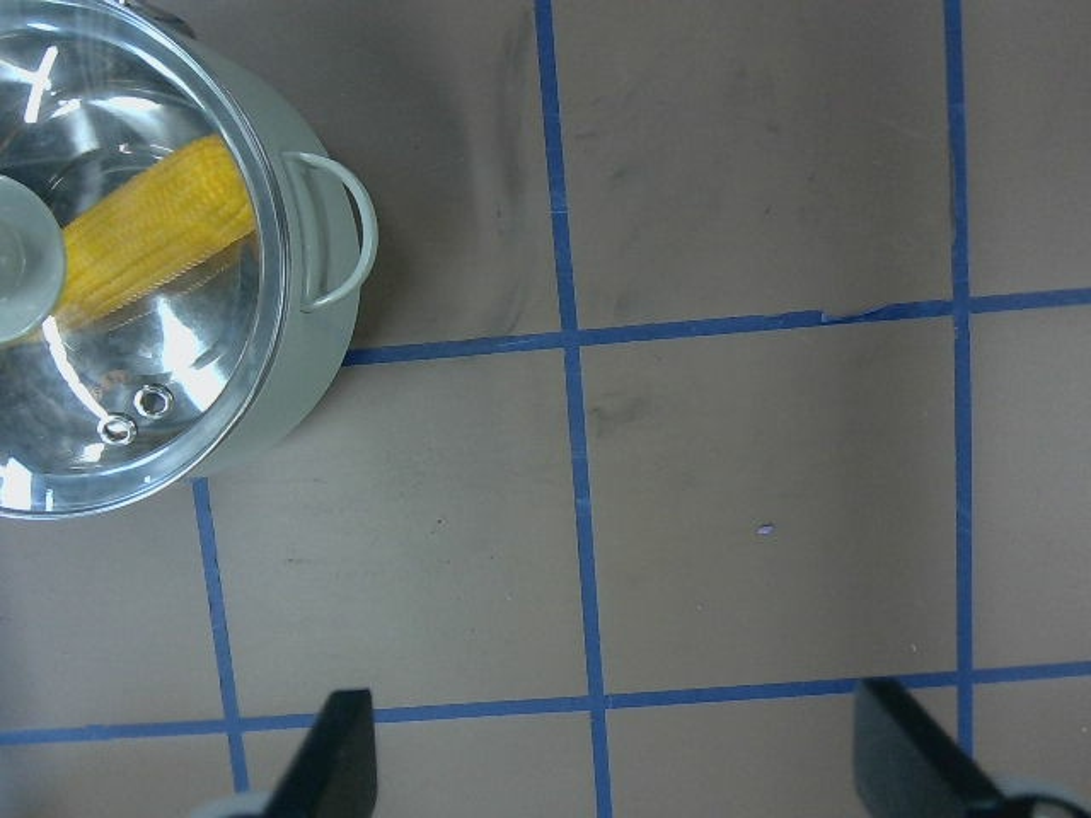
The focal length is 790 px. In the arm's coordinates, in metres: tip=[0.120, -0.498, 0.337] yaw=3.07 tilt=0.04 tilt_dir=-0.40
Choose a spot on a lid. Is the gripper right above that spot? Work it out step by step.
Lid: at (142, 213)
Where the gripper would land: (592, 458)
Error right in the picture ≈ -0.224 m
Error up in the picture ≈ 0.140 m
Picture right, in the arm's axes = (cos(yaw), sin(yaw)) = (cos(3.07), sin(3.07)) = (-0.997, 0.072)
Picture up, in the arm's axes = (-sin(yaw), cos(yaw)) = (-0.072, -0.997)
Move = error right * picture right + error up * picture up = -0.224 * (-0.997, 0.072) + 0.140 * (-0.072, -0.997) = (0.213, -0.156) m
New position = tip + move = (0.120, -0.498) + (0.213, -0.156) = (0.333, -0.654) m
Length of the move = sqrt(0.213^2 + (-0.156)^2) = 0.264 m
Lined up (within 0.02 m)? 0.264 >= 0.02, so no
